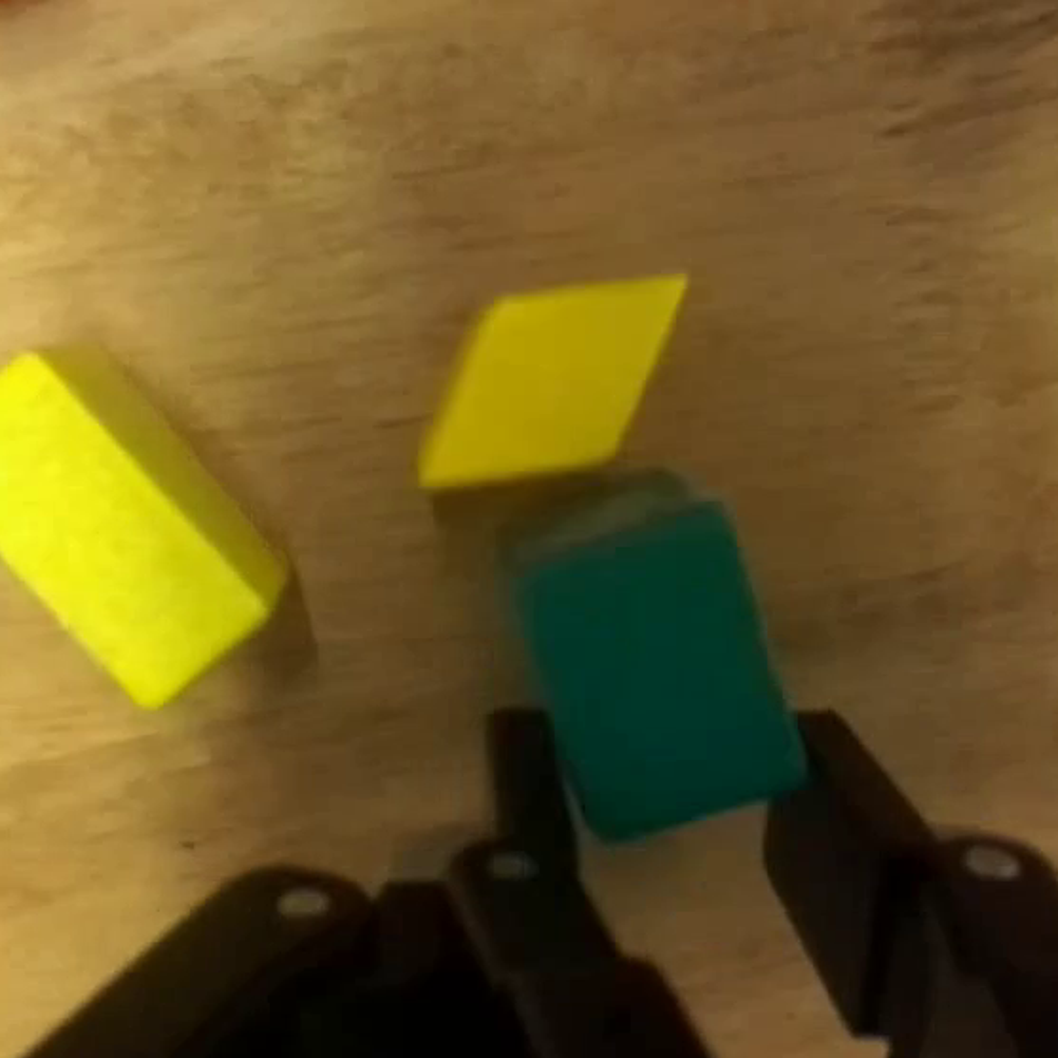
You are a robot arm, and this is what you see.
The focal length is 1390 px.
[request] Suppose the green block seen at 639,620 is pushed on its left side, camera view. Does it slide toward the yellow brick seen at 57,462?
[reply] no
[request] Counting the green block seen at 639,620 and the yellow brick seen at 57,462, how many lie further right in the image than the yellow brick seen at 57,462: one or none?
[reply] one
